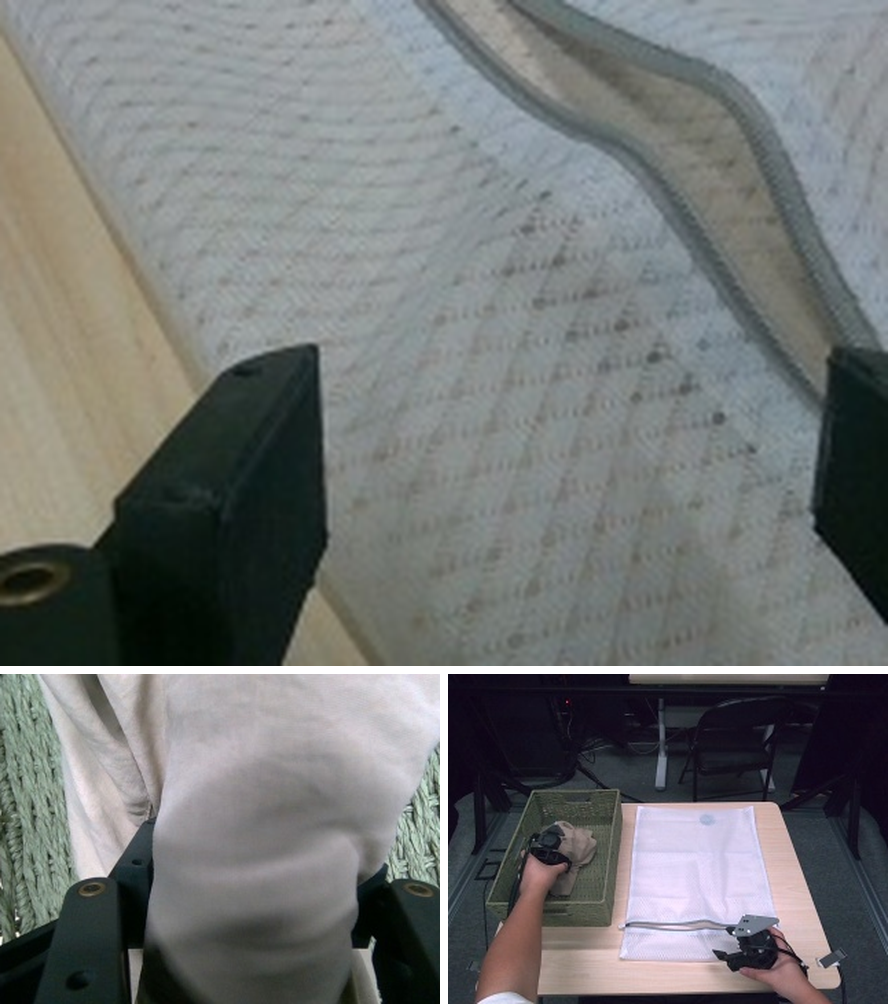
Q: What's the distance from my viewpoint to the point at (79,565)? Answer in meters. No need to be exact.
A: 0.07 m
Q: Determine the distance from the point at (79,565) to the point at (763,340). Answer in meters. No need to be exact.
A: 0.10 m
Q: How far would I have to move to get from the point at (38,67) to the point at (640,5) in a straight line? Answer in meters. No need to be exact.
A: 0.12 m
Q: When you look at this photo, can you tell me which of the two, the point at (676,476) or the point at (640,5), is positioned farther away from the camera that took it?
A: the point at (640,5)
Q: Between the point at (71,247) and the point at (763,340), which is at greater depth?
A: the point at (71,247)
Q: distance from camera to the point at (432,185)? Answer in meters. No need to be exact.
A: 0.16 m
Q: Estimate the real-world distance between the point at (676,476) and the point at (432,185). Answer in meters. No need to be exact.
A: 0.07 m
